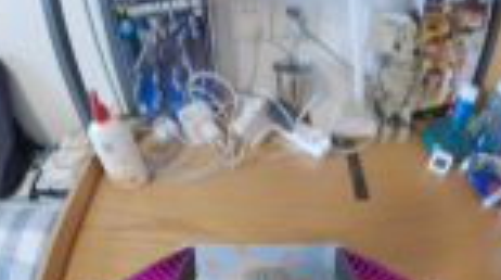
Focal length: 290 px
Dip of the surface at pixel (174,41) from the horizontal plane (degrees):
90
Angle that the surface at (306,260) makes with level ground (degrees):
1
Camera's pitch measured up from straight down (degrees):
48
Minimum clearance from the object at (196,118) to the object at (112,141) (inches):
4
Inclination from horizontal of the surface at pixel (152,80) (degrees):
90
